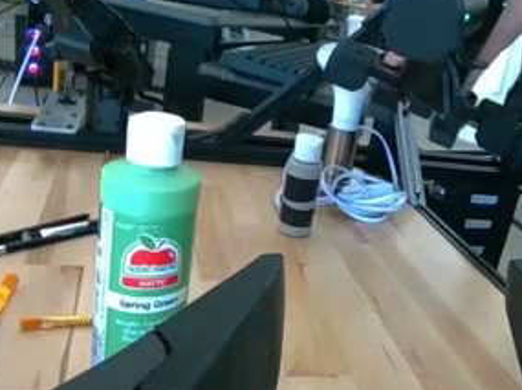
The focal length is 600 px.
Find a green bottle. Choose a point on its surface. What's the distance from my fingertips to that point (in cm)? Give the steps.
Where the fingertips would meet: at (399, 281), depth: about 11.0 cm
Green bottle: at (149, 191), depth: about 29.3 cm
Forward = object depth - fingertip depth = 29.3 - 11.0 = 18.3 cm
Right of the fingertips: about -10.7 cm
Down from the fingertips: about -1.3 cm
Distance = sqrt(forward^2 + right^2 + down^2) = sqrt(18.3^2 + (-10.7)^2 + (-1.3)^2) = 21.2 cm
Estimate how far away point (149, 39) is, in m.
0.789
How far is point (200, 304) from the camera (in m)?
0.084
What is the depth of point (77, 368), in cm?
35.1
